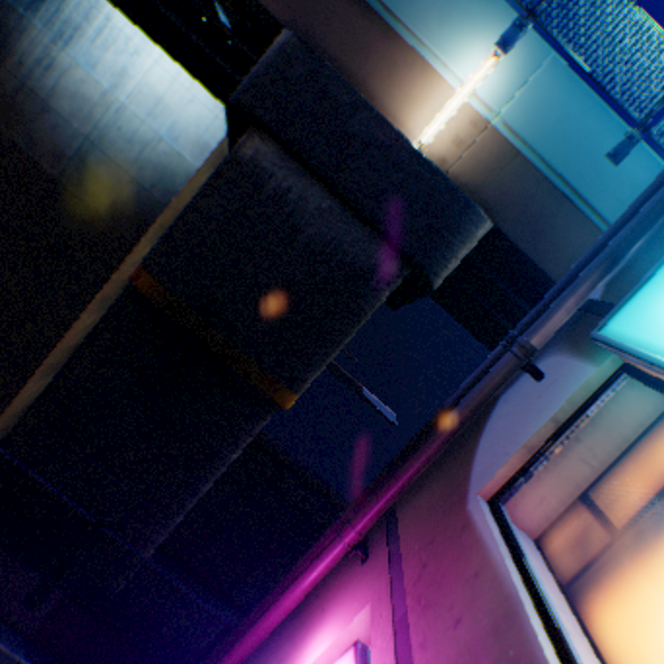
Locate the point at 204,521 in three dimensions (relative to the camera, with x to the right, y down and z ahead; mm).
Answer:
(-4655, 7096, 23073)

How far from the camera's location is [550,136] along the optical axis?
10.0 m

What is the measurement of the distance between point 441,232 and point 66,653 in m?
8.55

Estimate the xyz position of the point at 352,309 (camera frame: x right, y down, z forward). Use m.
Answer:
(0.36, -0.33, 9.93)

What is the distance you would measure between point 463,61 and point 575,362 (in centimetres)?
643

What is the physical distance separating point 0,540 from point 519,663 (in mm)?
8246

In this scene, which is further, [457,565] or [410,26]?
[410,26]

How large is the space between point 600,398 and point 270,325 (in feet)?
19.8

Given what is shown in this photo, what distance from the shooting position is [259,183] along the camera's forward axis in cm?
972

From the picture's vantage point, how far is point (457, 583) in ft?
14.2

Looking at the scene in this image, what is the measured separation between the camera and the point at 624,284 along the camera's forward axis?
577 centimetres

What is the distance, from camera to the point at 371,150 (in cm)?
947

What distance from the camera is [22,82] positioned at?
19.2 metres

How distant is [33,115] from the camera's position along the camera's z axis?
63.3 feet

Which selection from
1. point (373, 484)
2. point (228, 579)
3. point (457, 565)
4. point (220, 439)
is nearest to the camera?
point (457, 565)

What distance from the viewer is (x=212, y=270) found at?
9.95 metres

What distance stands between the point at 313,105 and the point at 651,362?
685cm

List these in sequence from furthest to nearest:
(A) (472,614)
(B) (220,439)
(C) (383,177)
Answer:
(B) (220,439), (C) (383,177), (A) (472,614)

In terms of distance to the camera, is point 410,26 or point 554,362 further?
point 410,26

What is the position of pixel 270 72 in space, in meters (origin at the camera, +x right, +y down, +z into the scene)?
(-0.86, -3.77, 9.46)

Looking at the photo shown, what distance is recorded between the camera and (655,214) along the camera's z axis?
220 inches

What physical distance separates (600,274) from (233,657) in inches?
212

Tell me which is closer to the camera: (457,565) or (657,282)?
(457,565)
